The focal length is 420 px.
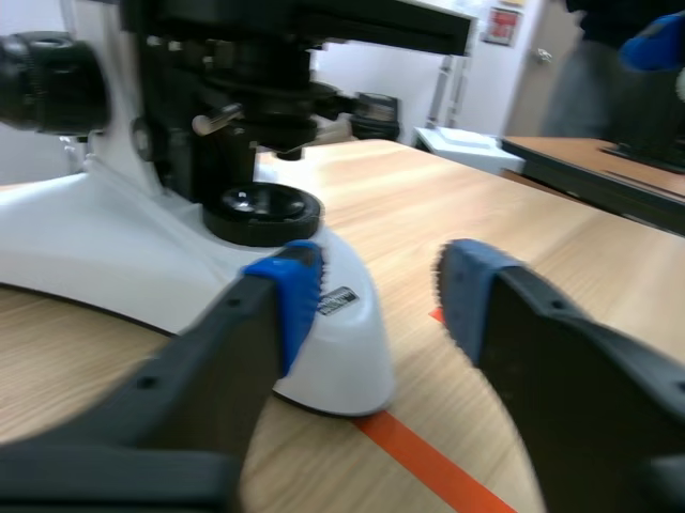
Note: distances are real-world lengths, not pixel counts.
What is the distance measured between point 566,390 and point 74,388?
218mm

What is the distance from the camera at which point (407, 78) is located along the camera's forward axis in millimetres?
2661

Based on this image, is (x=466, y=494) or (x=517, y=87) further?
(x=517, y=87)

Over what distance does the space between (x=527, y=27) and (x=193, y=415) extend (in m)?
3.286

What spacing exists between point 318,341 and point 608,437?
12.7 cm

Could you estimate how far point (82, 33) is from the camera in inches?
8.94

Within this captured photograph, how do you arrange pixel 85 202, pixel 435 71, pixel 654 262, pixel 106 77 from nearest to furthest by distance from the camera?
pixel 106 77
pixel 85 202
pixel 654 262
pixel 435 71

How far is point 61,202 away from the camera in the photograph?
0.832 ft

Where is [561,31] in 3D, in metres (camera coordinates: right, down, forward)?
(1.346, -1.460, 2.606)

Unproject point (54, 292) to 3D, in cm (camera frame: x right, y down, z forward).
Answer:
(-17.1, 1.6, 24.4)

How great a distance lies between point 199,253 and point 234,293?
108 millimetres

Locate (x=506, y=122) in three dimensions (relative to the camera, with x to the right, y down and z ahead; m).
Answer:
(1.161, -1.029, 3.030)

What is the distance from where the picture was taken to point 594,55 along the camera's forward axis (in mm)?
1249

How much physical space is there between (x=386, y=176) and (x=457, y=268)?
47.6 centimetres

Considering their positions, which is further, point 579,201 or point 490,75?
point 490,75

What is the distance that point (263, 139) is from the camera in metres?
0.198

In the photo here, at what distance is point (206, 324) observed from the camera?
9.5cm

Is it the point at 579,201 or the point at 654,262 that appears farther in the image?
the point at 579,201

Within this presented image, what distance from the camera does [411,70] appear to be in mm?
2648

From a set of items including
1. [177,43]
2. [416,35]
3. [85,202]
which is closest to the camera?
[416,35]

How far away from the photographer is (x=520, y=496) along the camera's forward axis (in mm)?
189

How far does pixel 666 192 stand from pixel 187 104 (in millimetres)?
804

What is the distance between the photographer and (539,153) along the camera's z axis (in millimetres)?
890
